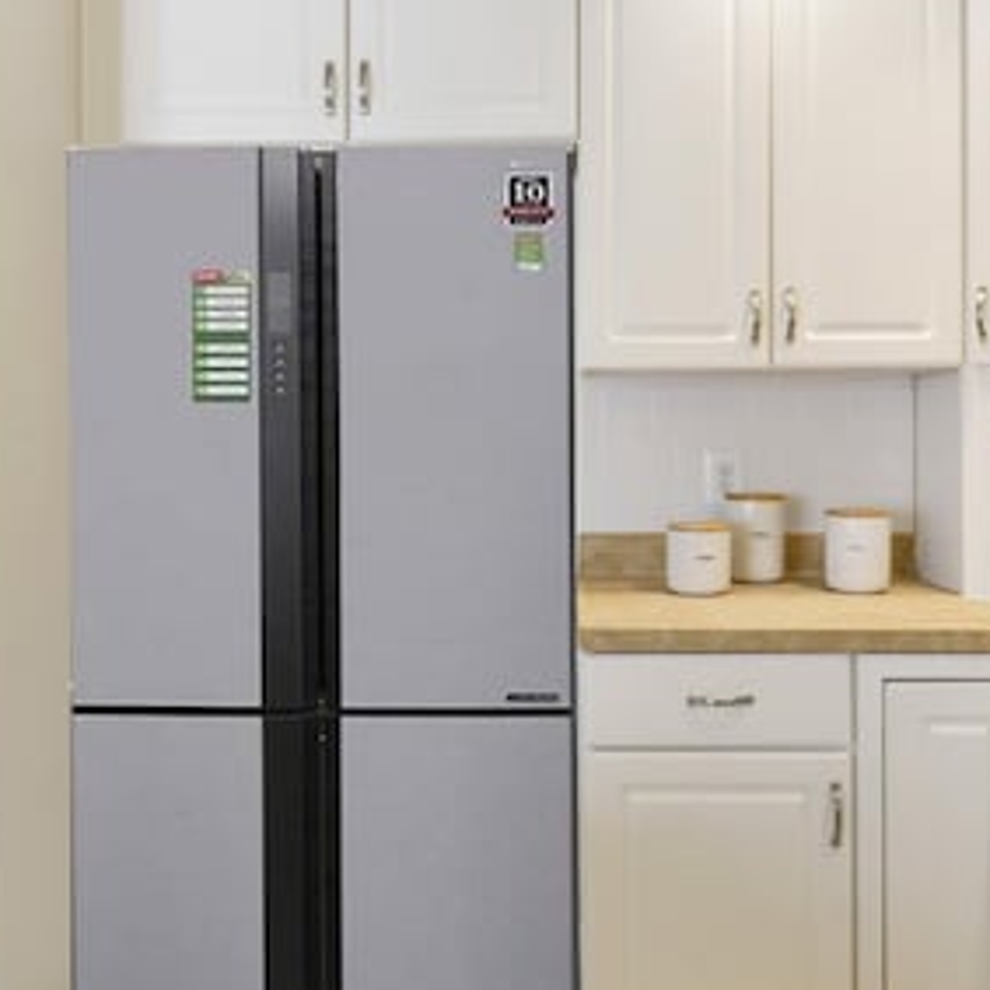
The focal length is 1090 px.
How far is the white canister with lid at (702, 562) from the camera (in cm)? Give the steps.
Edges: (698, 520), (698, 596)
Actual size ≈ 15.4 cm
Apparent size = 596 − 520 = 76 px
Depth = focal length × actual size / apparent size = 1090 × 15.4 / 76 = 220.9 cm
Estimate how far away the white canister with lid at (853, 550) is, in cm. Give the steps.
Edges: (857, 506), (857, 594)
Actual size ≈ 17.9 cm
Apparent size = 594 − 506 = 88 px
Depth = focal length × actual size / apparent size = 1090 × 17.9 / 88 = 221.7 cm
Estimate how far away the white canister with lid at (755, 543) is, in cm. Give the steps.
Edges: (755, 491), (755, 584)
Actual size ≈ 20.1 cm
Apparent size = 584 − 491 = 93 px
Depth = focal length × actual size / apparent size = 1090 × 20.1 / 93 = 235.6 cm
